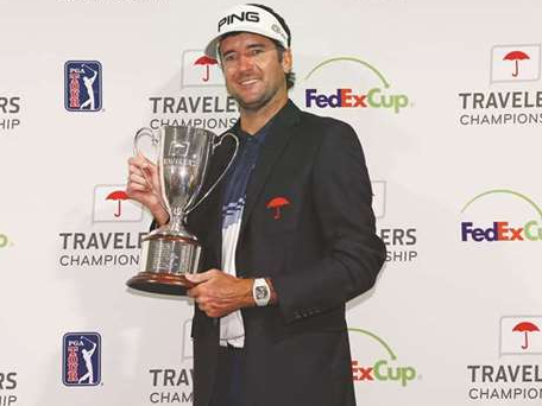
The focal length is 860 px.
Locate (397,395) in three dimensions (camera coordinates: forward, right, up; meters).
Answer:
(3.03, 0.44, -0.67)

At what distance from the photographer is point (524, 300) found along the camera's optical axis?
9.98 ft

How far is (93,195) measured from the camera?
313cm

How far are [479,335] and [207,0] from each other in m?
1.56

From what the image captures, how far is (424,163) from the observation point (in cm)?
311

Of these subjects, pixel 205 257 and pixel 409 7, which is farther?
pixel 409 7

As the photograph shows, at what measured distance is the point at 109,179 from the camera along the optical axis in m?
3.13

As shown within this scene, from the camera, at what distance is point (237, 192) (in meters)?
2.19

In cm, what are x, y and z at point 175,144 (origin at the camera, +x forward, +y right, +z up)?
(224, -25, 15)

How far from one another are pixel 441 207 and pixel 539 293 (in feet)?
1.46

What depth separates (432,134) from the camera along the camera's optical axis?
3.12 m

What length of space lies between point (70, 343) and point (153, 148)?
77 cm

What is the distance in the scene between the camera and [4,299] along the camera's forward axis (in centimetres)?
307

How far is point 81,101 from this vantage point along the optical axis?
3158 mm

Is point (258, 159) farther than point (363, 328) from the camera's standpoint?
No

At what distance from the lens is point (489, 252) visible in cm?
306

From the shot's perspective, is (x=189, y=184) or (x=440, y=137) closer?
(x=189, y=184)

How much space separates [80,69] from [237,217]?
1314mm

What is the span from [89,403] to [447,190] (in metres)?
1.48

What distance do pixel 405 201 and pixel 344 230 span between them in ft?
3.66

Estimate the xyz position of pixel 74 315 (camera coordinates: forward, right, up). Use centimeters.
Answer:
(307, -70, -40)
